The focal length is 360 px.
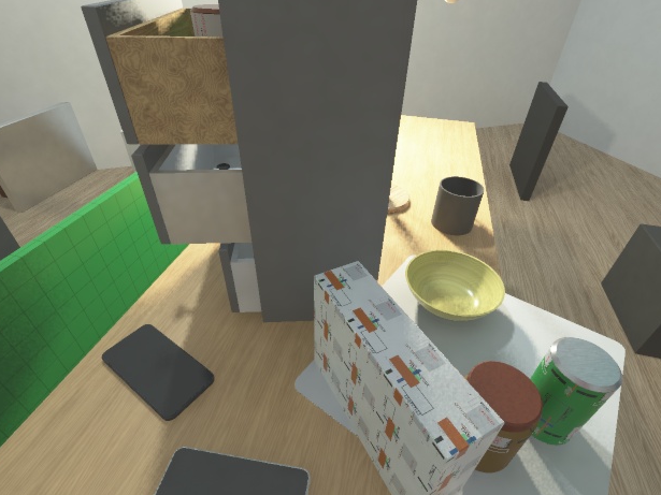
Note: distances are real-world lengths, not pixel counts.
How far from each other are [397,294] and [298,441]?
0.931 feet

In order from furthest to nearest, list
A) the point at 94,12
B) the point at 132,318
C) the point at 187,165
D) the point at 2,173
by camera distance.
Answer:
the point at 2,173, the point at 132,318, the point at 187,165, the point at 94,12

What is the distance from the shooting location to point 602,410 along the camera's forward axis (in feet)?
1.508

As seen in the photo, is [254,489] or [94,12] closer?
[94,12]

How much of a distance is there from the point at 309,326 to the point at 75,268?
393 millimetres

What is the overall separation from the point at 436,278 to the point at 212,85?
1.522 feet

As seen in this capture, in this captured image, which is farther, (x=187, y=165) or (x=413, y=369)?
(x=187, y=165)

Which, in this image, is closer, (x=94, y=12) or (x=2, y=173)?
(x=94, y=12)

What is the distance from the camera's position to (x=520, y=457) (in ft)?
1.355

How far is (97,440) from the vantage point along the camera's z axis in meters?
0.419

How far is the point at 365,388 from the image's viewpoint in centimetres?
36.1

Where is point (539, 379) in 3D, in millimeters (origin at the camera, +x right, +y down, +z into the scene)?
(231, 147, 402)

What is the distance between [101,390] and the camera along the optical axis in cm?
46.8

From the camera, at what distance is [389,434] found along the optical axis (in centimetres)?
34.0

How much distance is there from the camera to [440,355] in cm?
32.7

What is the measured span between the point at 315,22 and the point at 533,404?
0.411m

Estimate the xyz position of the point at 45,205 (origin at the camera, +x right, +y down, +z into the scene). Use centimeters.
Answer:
(-181.9, -26.8, 230.9)

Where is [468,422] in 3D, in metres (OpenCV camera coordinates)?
(0.106, 0.135, 0.280)

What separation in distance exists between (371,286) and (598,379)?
0.784 ft

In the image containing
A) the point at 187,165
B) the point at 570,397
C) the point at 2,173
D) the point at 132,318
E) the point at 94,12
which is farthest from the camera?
the point at 2,173

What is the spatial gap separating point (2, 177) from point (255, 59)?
8.362 feet

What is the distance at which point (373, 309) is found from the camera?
0.369m

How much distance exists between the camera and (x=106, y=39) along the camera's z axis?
0.329 m
